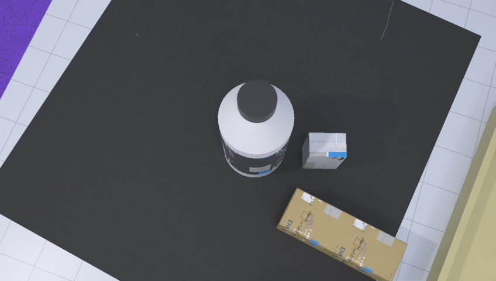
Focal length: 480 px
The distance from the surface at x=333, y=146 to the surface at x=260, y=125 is 10 cm.
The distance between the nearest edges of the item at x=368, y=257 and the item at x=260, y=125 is 3 cm.
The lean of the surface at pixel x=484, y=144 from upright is 0°.
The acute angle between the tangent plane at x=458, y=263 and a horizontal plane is 0°.
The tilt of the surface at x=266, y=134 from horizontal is 58°.
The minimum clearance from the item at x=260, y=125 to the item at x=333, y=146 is 2 cm.
